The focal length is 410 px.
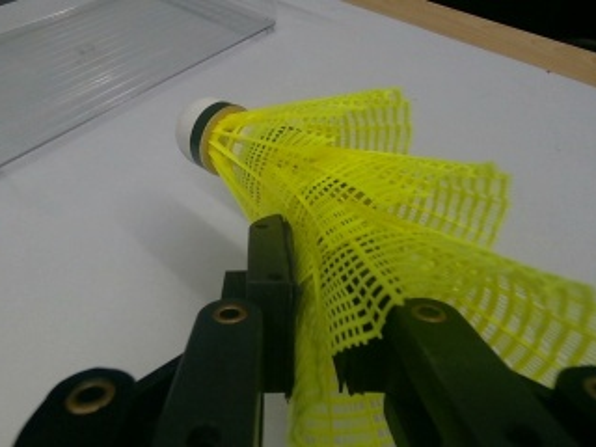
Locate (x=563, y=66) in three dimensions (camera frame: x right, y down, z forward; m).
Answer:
(0.202, -0.121, 0.323)

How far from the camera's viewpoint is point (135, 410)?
5.4 cm

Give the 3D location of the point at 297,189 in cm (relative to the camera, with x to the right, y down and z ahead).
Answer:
(0.0, -0.8, 9.4)

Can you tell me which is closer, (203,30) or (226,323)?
(226,323)

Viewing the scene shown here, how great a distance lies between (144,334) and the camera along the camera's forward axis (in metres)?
0.152

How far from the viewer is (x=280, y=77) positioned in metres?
0.274

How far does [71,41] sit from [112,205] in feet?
0.612

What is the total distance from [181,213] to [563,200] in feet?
0.612

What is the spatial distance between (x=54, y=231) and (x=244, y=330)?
15.8cm

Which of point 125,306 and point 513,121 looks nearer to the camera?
point 125,306

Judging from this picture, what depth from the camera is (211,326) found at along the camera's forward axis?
6.4cm

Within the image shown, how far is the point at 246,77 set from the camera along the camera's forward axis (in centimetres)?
27.2

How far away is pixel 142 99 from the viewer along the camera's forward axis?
0.826ft

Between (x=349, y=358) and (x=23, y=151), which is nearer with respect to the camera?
(x=349, y=358)

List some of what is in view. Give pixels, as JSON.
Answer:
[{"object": "white-tipped plastic shuttlecock", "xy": [360, 187]}]

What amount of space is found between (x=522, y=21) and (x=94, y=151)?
175.3 centimetres

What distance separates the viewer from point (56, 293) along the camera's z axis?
161 millimetres

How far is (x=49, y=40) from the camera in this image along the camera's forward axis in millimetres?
298
